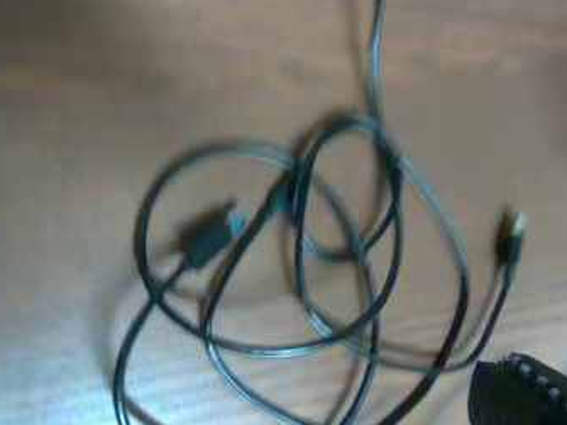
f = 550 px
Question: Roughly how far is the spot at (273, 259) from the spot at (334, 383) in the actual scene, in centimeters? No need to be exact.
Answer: Close to 8cm.

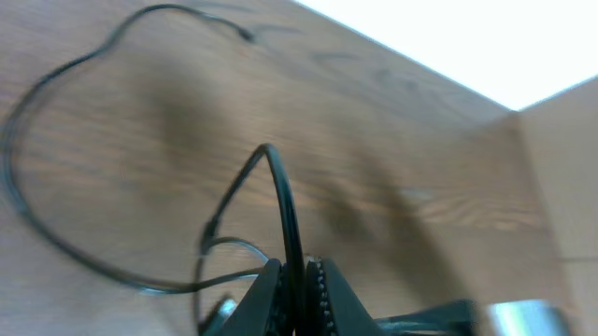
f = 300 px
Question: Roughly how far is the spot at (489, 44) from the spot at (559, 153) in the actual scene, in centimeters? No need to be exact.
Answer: Close to 36cm.

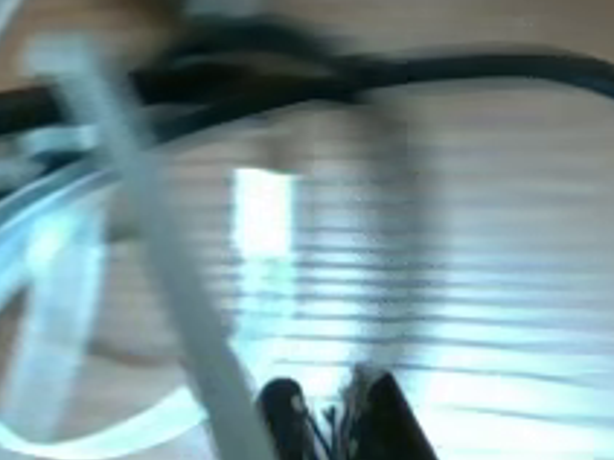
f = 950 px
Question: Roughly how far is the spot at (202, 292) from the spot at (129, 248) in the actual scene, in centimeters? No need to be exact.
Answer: Close to 2cm.

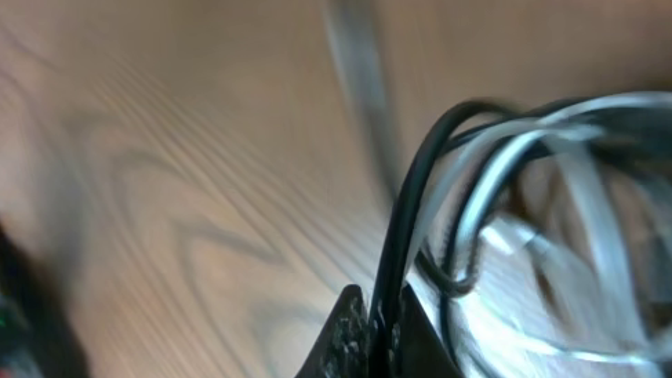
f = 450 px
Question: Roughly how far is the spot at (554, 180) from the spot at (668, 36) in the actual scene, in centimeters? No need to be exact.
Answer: Close to 7cm.

